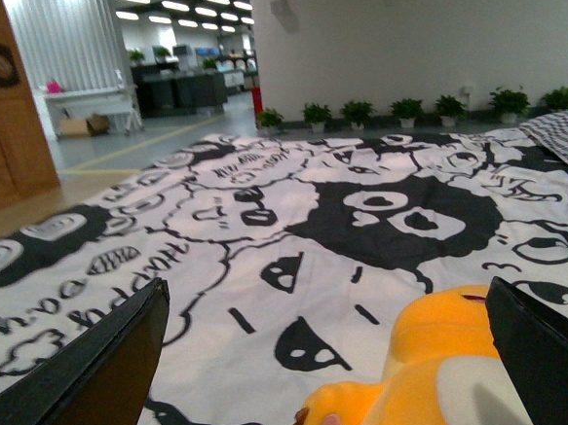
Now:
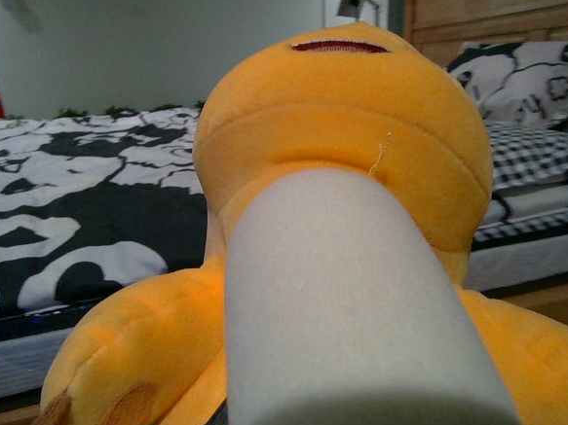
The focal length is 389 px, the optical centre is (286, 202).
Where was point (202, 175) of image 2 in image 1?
moved
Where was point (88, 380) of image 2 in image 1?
moved
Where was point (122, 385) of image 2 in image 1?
moved
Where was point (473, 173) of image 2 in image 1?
moved
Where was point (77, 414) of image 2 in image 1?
on the gripper
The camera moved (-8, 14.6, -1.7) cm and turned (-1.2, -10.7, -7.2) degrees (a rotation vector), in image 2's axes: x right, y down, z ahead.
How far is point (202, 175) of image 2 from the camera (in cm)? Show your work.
Match in image 1: it moved, so can't triangulate
Depth by eye ~ 12.2 cm
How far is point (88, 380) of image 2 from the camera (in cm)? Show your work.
Match in image 1: it moved, so can't triangulate
Depth by eye ~ 7.5 cm
